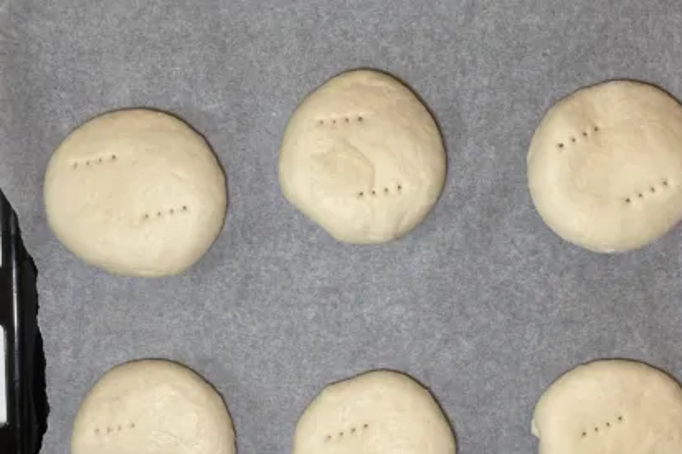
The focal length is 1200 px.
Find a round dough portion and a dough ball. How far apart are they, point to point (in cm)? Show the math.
Round dough portion: at (616, 165), depth ≈ 62.0 cm
Dough ball: at (136, 193), depth ≈ 62.2 cm
Offset in the image plane ≈ 24.9 cm
Depth offset = 62.2 - 62.0 = 0.2 cm
Distance = sqrt(offset in the image plane^2 + depth offset^2) = sqrt(24.9^2 + 0.2^2) = 24.9 cm
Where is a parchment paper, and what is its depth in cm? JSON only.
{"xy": [425, 281], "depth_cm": 64.6}
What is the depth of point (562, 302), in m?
0.647
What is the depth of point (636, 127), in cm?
61.5
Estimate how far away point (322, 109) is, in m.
0.615
